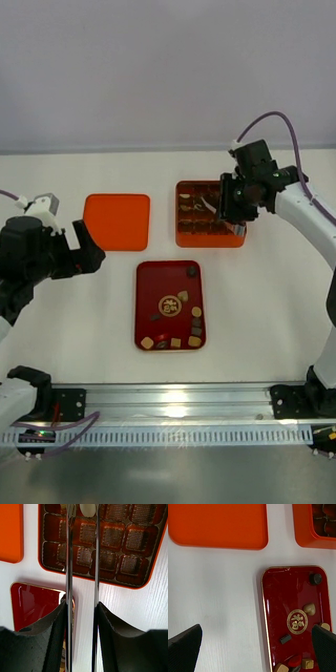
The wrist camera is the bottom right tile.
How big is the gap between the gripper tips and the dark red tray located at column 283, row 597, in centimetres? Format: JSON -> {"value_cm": 24.5}
